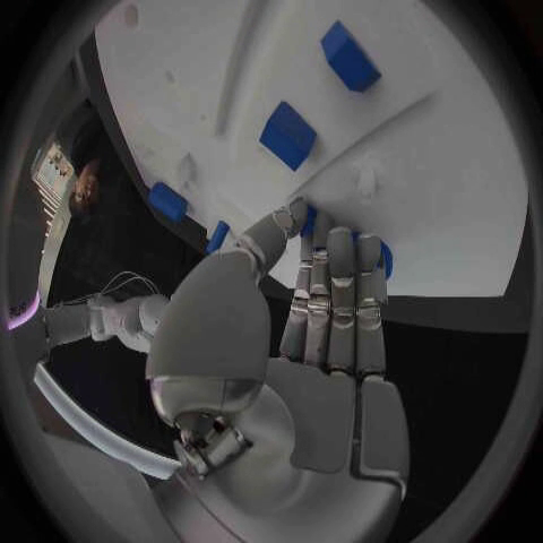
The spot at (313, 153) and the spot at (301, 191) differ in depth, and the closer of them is the spot at (313, 153).
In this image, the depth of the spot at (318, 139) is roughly 6.3 centimetres.
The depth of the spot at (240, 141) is 8.5 centimetres.
